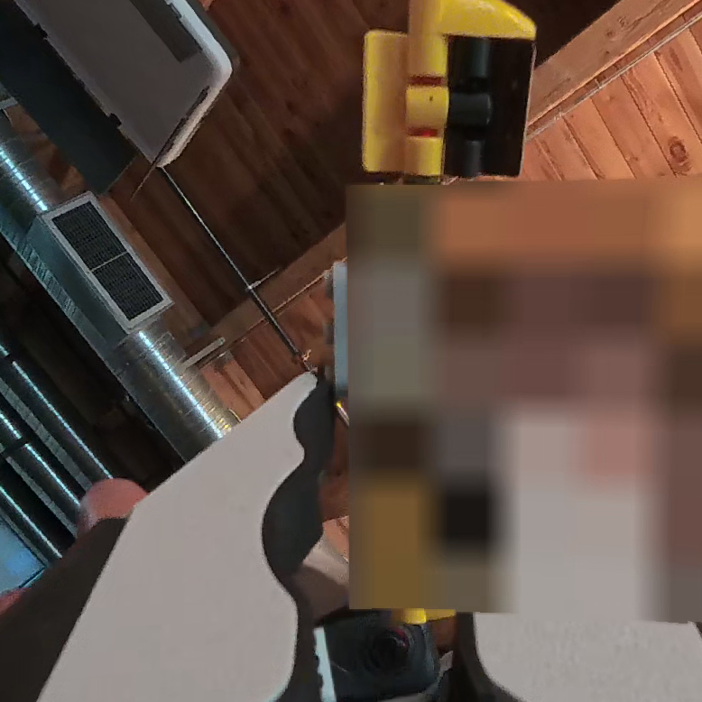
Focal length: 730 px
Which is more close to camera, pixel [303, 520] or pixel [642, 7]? pixel [303, 520]
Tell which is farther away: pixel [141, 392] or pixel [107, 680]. pixel [141, 392]
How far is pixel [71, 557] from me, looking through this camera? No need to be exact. roughly 9 cm
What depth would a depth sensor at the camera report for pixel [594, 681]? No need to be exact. roughly 7 cm
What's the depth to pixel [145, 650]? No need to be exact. roughly 7 cm
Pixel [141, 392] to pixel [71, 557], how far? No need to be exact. roughly 413 cm
